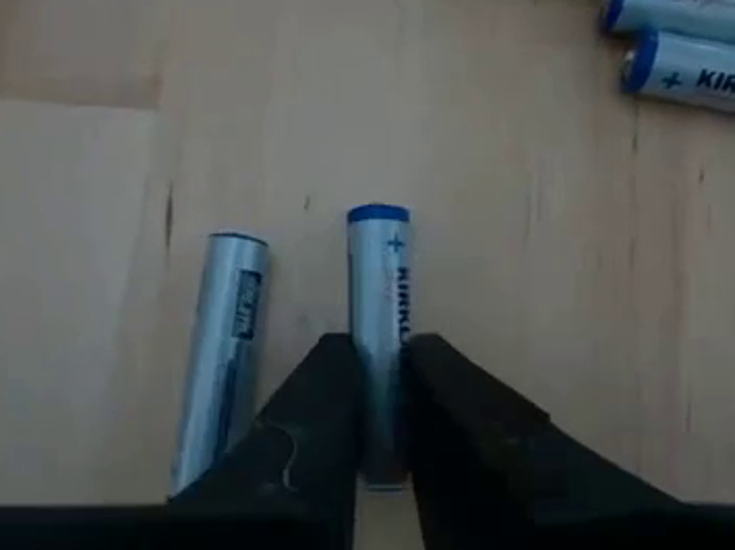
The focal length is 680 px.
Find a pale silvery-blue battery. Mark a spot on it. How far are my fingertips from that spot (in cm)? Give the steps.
Where the fingertips would meet: pixel (372, 366), depth: about 10.9 cm
Pale silvery-blue battery: pixel (377, 222), depth: about 10.3 cm
Forward = object depth - fingertip depth = 10.3 - 10.9 = -0.6 cm
Right of the fingertips: about 0.0 cm
Down from the fingertips: about -2.3 cm
Total distance = sqrt(forward^2 + right^2 + down^2) = sqrt((-0.6)^2 + 0.0^2 + (-2.3)^2) = 2.4 cm
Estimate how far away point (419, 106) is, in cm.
11.4
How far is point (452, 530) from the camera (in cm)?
7.9
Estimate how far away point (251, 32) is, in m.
0.12
